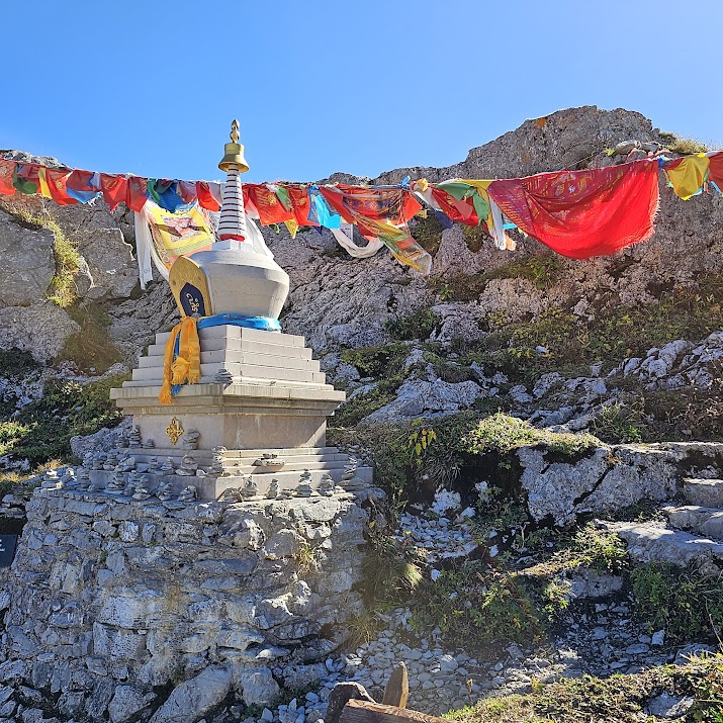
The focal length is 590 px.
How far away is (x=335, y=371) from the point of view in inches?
513

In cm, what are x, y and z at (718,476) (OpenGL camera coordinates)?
(424, -137, -699)

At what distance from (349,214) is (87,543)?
742cm

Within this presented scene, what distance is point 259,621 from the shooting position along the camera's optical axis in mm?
5471

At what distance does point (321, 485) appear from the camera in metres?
6.80

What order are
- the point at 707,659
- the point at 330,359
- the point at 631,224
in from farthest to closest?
the point at 330,359 > the point at 631,224 > the point at 707,659

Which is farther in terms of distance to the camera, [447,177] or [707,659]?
[447,177]

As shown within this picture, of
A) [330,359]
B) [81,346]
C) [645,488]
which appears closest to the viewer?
[645,488]

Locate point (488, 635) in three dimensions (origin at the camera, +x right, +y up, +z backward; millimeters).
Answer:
(1235, -2657, -5687)

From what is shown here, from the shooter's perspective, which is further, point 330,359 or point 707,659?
point 330,359

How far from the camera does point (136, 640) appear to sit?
547cm

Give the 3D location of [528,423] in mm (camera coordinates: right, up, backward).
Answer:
(2590, -958, -9113)

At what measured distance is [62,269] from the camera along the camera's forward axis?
1748 cm

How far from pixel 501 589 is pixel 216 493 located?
10.1 feet

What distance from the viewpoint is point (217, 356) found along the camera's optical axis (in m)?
6.57

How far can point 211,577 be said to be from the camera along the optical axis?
556cm

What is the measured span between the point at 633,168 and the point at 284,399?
721 centimetres

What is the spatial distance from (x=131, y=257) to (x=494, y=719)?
60.0 feet

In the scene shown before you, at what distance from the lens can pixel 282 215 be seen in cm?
1162

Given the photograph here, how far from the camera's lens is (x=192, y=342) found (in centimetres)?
669

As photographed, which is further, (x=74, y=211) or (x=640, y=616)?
(x=74, y=211)

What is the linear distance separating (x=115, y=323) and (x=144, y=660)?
14542 mm

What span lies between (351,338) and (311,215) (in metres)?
4.10
